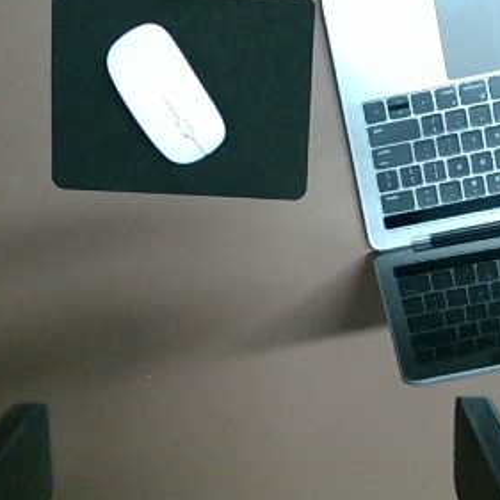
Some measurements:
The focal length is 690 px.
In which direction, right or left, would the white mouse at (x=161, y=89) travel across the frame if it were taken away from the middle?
Left.
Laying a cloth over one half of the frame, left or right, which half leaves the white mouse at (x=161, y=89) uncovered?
Right.
